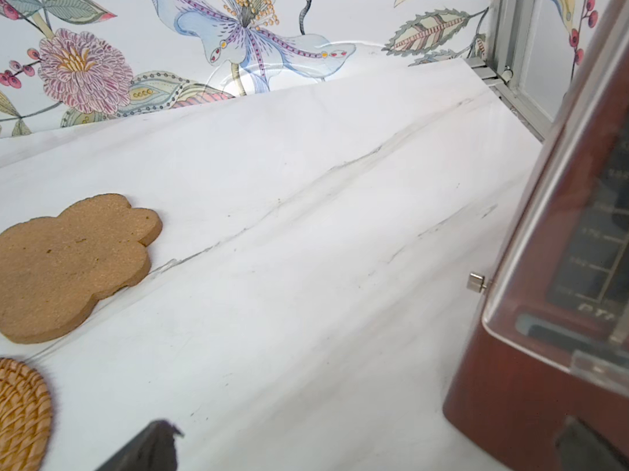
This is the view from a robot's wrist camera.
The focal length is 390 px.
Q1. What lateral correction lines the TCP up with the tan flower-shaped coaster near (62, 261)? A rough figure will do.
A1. 20 cm left to line up with the tan flower-shaped coaster near (62, 261).

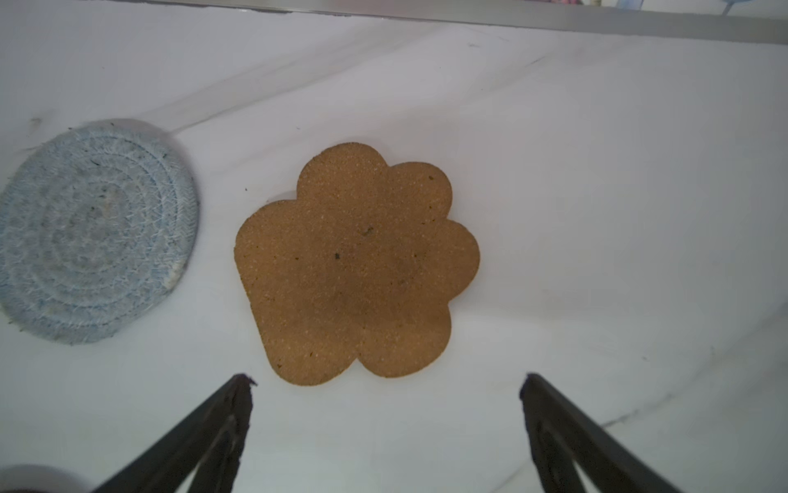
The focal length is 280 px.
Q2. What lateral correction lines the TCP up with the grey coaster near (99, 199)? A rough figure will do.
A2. 15 cm left to line up with the grey coaster near (99, 199).

